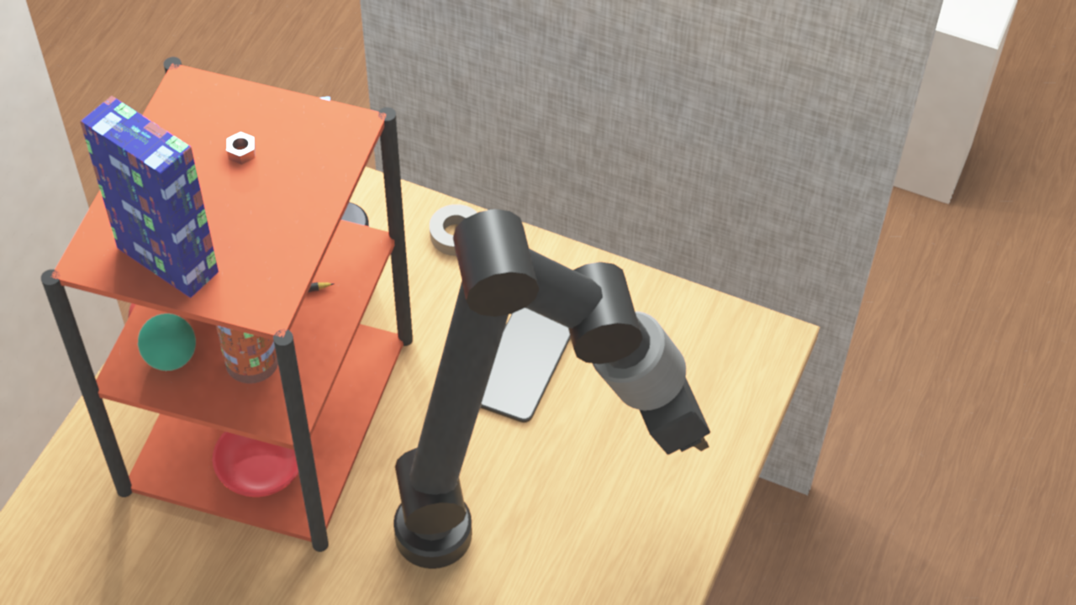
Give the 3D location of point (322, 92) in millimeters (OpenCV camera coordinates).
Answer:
(-411, -400, 3430)

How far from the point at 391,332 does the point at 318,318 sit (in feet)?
0.759

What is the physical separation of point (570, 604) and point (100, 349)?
1.201 metres

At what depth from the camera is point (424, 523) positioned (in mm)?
1839

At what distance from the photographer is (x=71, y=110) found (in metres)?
3.395

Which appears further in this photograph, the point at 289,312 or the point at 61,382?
the point at 61,382

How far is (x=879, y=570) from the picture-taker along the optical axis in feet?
9.359

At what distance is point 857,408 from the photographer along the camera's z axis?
119.27 inches

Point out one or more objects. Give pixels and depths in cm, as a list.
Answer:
- phone [524, 365]: 205.6 cm
- nut [238, 143]: 173.3 cm

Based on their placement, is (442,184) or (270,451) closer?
(270,451)

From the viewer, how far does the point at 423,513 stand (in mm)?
1822

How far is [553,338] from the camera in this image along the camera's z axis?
207.8 cm

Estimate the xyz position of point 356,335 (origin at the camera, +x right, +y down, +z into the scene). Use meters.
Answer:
(-0.209, 0.038, 2.076)

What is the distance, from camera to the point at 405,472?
6.044ft

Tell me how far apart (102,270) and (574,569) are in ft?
1.970

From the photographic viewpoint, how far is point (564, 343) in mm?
2074

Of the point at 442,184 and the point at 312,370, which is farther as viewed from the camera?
the point at 442,184

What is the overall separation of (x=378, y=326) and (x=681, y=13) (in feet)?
1.765
